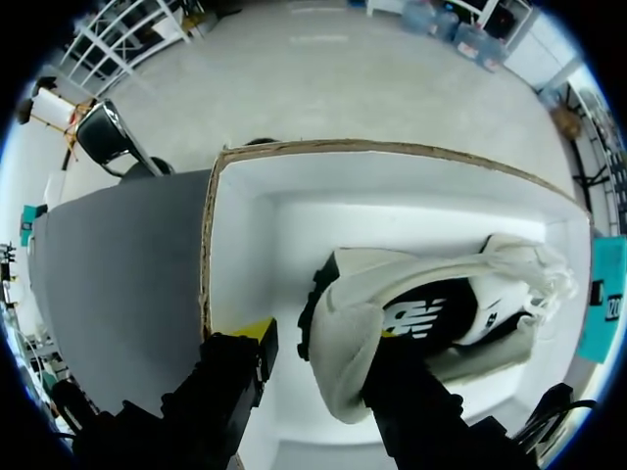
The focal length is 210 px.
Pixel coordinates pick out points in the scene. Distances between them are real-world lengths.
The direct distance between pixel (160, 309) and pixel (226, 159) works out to 0.213 m.
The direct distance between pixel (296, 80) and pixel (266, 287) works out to 1.375 m.
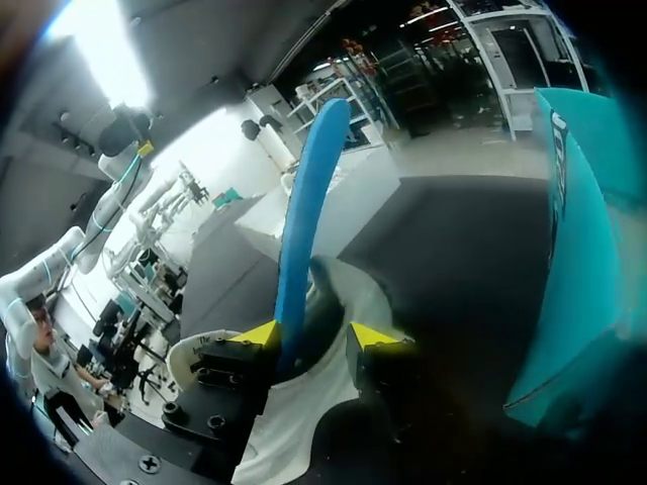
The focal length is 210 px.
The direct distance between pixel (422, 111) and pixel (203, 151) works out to 4.902 m.
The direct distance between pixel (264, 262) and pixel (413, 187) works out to 0.395 m.
